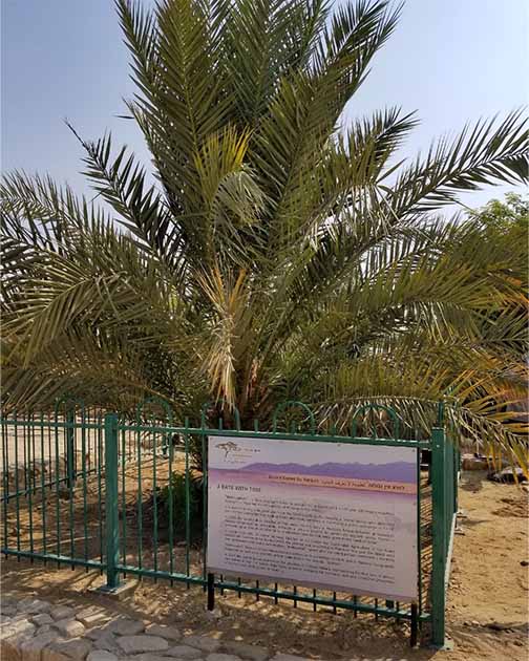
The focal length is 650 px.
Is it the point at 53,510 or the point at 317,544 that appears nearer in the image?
the point at 317,544

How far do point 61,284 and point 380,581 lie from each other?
10.5 feet

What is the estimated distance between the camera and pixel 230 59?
6324mm

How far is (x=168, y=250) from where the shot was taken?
648cm

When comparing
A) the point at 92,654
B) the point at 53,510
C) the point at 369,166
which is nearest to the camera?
the point at 92,654

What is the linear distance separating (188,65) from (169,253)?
1752 millimetres

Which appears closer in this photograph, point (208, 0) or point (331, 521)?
point (331, 521)

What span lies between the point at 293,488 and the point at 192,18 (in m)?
4.02

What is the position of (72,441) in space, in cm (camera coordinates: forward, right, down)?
(738, -217, 125)

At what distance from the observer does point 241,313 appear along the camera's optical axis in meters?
5.51

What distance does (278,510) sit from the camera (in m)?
4.25

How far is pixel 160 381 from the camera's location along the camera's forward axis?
6578 mm

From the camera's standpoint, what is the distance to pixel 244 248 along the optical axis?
6059mm

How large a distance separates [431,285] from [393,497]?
6.73 feet

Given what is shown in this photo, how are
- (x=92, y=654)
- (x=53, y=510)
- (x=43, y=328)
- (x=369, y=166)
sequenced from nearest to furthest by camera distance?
1. (x=92, y=654)
2. (x=43, y=328)
3. (x=369, y=166)
4. (x=53, y=510)

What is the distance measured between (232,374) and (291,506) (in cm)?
191

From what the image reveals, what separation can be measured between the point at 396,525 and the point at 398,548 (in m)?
0.14

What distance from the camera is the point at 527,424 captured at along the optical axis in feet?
15.0

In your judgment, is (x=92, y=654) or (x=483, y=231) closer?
(x=92, y=654)

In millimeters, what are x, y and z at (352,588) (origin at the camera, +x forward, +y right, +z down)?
(4059, 545, 1604)

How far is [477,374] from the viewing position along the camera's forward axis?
5.90 metres

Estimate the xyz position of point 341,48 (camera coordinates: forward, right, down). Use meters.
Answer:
(6.36, 0.75, -2.75)

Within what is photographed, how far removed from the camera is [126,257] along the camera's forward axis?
572cm
